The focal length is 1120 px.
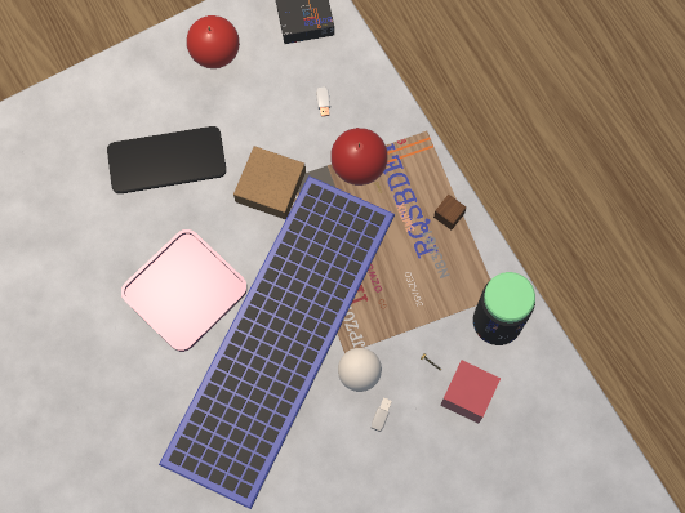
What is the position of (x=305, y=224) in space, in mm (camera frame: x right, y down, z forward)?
(-51, -43, 1514)

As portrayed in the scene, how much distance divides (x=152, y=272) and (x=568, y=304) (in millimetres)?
1141

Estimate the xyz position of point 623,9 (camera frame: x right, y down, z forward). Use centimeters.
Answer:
(65.5, -57.5, 258.2)

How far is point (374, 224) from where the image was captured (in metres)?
1.513

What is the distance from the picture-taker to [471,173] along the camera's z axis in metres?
2.468

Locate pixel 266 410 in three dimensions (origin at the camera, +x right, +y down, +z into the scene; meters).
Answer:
(-0.098, 0.198, 1.438)

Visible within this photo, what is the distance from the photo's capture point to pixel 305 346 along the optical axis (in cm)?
146.5

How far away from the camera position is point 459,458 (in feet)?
4.704

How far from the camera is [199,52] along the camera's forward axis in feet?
5.077

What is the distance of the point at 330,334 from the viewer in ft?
4.820

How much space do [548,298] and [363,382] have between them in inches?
41.48

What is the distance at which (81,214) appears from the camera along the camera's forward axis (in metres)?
1.539

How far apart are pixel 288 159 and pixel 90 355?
0.370m

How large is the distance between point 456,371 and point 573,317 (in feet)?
3.343

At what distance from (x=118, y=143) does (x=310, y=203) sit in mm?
283

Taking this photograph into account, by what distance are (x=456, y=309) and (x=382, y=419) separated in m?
0.179

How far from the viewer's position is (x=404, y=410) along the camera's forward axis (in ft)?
4.767

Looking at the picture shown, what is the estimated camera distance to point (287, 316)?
4.836 feet
